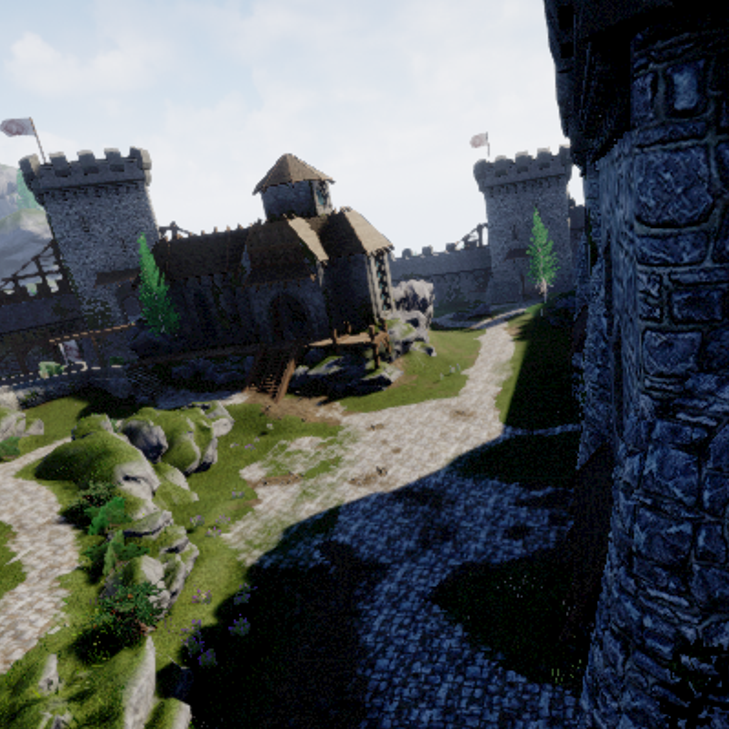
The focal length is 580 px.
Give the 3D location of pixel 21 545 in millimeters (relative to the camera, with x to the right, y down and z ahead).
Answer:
(-13280, 7175, 23528)

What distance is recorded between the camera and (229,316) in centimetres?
5287

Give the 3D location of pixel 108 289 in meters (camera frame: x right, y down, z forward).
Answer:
(-27.34, -7.64, 67.72)

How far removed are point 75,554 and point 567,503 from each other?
64.6 ft

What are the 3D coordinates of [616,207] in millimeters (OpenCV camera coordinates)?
(4108, -2508, 9453)

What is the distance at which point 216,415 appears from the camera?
39093 millimetres

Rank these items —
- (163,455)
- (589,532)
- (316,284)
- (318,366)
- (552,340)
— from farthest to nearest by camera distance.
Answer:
(552,340) > (316,284) > (318,366) > (163,455) > (589,532)

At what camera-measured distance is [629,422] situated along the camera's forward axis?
745 centimetres

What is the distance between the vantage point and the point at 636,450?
6.98 meters

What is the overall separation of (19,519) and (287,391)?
19956 mm

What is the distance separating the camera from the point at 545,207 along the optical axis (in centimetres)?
7223

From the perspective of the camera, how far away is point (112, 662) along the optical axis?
1588cm

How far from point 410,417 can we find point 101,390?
2516 cm

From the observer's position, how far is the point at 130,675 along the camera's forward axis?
575 inches

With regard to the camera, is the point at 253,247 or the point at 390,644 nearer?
the point at 390,644

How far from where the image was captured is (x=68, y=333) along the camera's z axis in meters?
67.9

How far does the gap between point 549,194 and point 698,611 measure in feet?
236

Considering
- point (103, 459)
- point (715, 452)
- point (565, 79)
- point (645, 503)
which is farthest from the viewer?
point (103, 459)

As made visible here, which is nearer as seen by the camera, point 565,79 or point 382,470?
point 565,79

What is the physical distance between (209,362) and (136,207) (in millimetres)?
29565

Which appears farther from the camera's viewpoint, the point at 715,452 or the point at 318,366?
the point at 318,366

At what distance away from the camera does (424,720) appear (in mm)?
14388

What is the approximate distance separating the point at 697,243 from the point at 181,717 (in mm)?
16037
